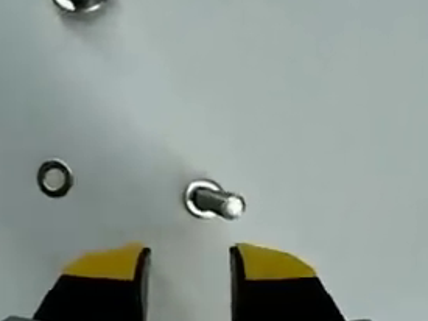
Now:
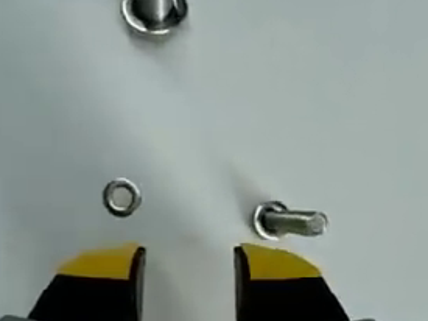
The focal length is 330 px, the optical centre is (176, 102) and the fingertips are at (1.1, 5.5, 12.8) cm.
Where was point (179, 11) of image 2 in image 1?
out of view
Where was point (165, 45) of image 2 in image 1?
[95, 24]
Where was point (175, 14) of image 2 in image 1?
out of view
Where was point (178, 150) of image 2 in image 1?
[109, 129]
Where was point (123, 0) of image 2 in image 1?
out of view
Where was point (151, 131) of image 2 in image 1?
[82, 111]
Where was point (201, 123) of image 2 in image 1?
[132, 102]
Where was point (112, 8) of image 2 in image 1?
out of view
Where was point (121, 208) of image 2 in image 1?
[55, 189]
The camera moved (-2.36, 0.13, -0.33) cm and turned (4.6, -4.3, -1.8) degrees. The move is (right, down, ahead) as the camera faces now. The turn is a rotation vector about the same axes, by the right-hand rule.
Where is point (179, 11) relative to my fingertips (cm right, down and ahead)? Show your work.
Same point in image 1: out of view, so can't triangulate
Depth by eye ~ 17.8 cm
Right of the camera = (x - centre x) * depth / focal length = (179 - 176) * 17.8 / 330 = 0.2 cm
Down from the camera = (y - centre y) * depth / focal length = (11 - 102) * 17.8 / 330 = -4.9 cm
Offset = (right, down, depth) - fingertips = (0.2, -4.9, 17.8) - (1.1, 5.5, 12.8) = (-0.9, -10.4, 5.0) cm
Between the fingers? no
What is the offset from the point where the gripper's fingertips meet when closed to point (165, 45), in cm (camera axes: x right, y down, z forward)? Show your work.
Same point in image 1: (95, 24)
Lens distortion: too large to triangulate
Depth by eye ~ 18.8 cm
Right of the camera = (x - centre x) * depth / focal length = (165 - 176) * 18.8 / 330 = -0.6 cm
Down from the camera = (y - centre y) * depth / focal length = (45 - 102) * 18.8 / 330 = -3.2 cm
Offset = (right, down, depth) - fingertips = (-0.6, -3.2, 18.8) - (1.1, 5.5, 12.8) = (-1.7, -8.7, 6.0) cm
Between the fingers? no
